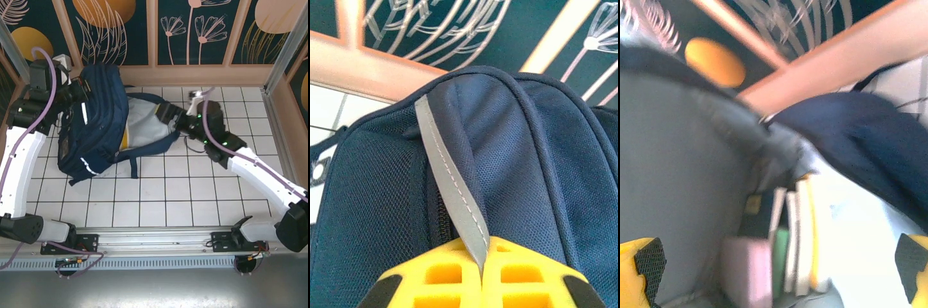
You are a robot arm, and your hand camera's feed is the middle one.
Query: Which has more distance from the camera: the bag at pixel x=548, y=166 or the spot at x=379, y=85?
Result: spot at x=379, y=85
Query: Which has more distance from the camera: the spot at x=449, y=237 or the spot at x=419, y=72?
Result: spot at x=419, y=72
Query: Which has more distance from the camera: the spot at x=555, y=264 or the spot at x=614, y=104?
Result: spot at x=614, y=104
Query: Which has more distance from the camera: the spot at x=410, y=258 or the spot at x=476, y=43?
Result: spot at x=476, y=43
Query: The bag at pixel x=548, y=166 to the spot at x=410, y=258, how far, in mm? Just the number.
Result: 70
